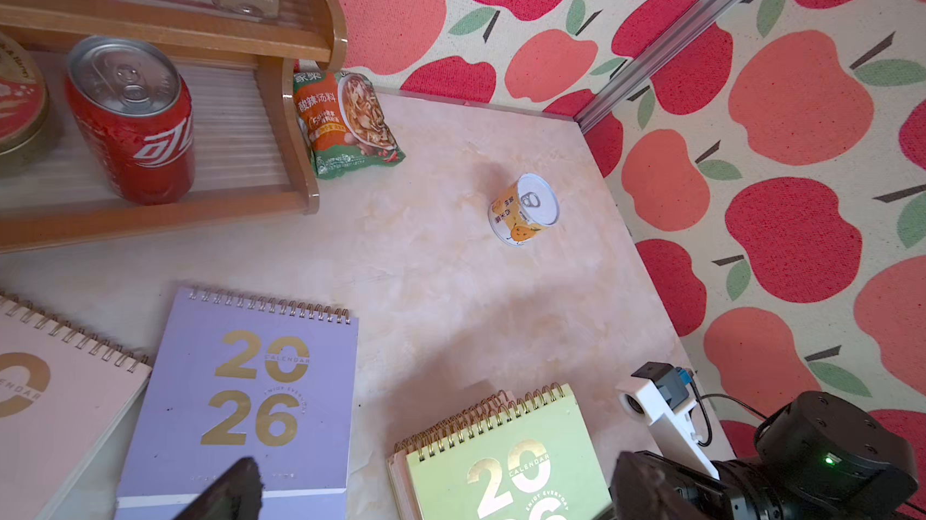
the loose pink calendar at pixel (28, 425) lateral position vs fingertips (inches; use signs: + is right): -9.6
end effector to the loose pink calendar at pixel (28, 425) axial (inches): 3.7
